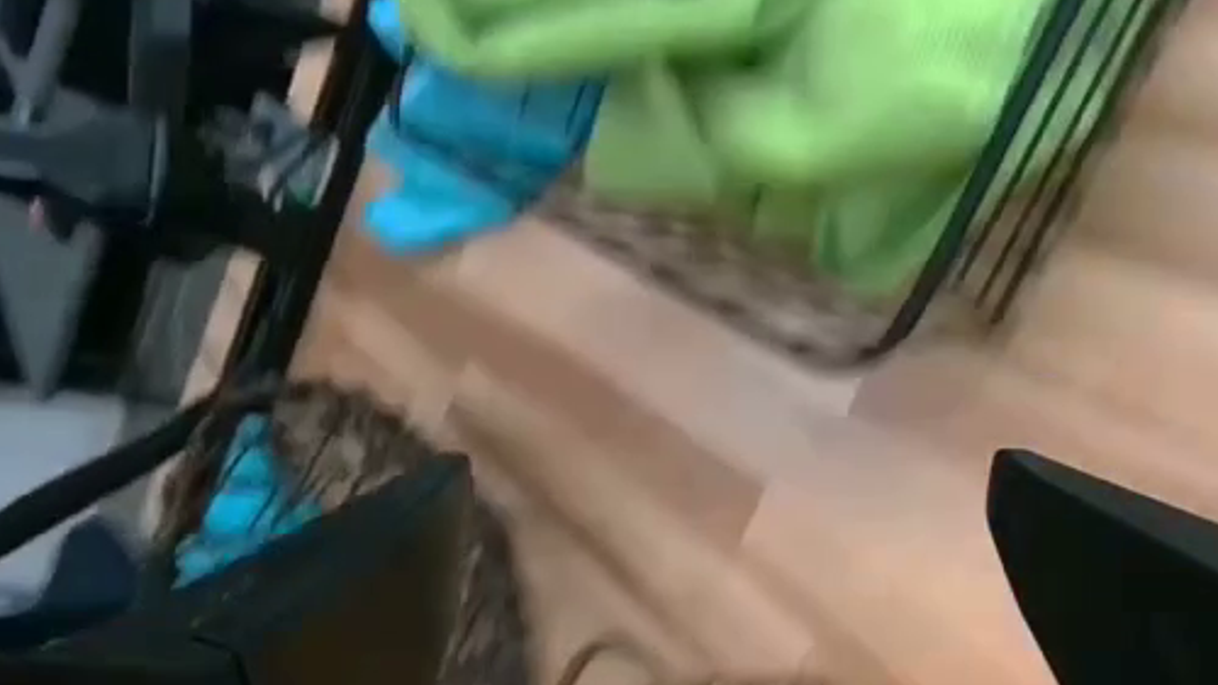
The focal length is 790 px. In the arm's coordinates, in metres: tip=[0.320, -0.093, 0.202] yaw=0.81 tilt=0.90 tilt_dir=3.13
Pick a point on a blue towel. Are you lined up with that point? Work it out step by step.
Blue towel: pixel (466, 118)
Going straight down, the gripper lands at: (1113, 527)
Error right in the image ≈ -0.244 m
Error up in the image ≈ 0.204 m
Image right, in the arm's axes = (cos(yaw), sin(yaw)) = (cos(0.81), sin(0.81)) = (0.689, 0.724)
Image up, in the arm's axes = (-sin(yaw), cos(yaw)) = (-0.724, 0.689)
Move = error right × image right + error up × image up = -0.244 × (0.689, 0.724) + 0.204 × (-0.724, 0.689) = (-0.316, -0.036) m
New position = tip + move = (0.320, -0.093) + (-0.316, -0.036) = (0.004, -0.129) m
Distance to move = √((-0.316)² + (-0.036)²) = 0.318 m
Lined up (within 0.02 m)? 0.318 ≥ 0.02, so no
